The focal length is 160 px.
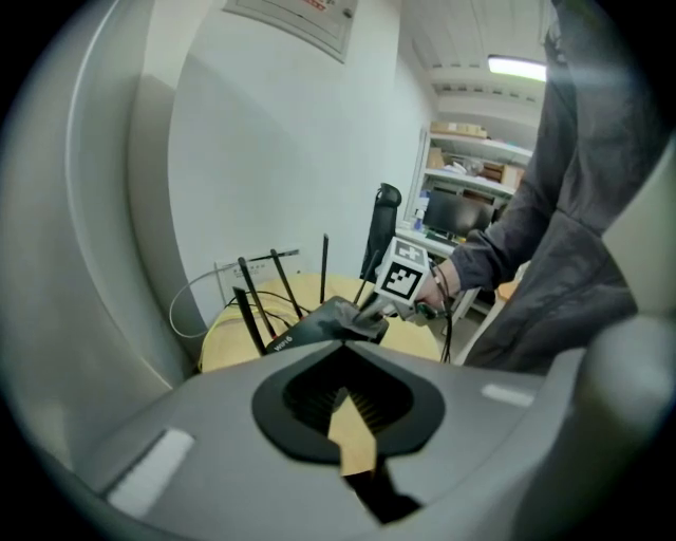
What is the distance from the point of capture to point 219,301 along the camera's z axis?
46.1cm

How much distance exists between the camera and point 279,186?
456 mm

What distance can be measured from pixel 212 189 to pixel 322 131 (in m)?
0.408

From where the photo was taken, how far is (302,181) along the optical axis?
1.644 feet

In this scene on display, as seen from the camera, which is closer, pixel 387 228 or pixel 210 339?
pixel 210 339

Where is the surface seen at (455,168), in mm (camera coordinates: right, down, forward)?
(1174, -1022, 1234)

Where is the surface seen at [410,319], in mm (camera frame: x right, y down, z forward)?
(131, 91, 272)

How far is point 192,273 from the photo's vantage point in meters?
0.372

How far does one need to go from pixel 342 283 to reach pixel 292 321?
249 millimetres

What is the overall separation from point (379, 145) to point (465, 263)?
769mm

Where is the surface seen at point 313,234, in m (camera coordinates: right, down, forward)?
(-0.105, -0.145, 0.632)

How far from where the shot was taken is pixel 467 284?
22.3 cm

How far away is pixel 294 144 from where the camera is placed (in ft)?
1.372

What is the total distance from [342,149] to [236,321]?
27.54 inches

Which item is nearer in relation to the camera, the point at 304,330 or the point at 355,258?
the point at 304,330

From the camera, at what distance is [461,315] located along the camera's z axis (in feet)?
4.747

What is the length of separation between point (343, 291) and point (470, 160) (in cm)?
219.8

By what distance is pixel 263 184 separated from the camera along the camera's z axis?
41.9cm

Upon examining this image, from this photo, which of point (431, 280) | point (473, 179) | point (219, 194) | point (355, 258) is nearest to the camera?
point (431, 280)

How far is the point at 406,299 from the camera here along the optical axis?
237mm

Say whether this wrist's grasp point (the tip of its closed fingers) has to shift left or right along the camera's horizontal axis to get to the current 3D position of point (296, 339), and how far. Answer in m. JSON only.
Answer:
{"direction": "left", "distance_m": 0.093}

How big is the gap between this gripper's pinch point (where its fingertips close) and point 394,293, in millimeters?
153

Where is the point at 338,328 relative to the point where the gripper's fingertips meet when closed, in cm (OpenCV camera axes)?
(-0.9, 7.6, 23.1)

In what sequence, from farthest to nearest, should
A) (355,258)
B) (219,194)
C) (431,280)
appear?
1. (355,258)
2. (219,194)
3. (431,280)

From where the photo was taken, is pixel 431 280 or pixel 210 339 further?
pixel 210 339

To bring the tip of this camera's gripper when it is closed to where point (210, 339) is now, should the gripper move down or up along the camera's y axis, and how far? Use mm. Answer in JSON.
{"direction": "down", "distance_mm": 108}

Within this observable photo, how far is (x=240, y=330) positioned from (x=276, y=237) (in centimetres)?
32.1
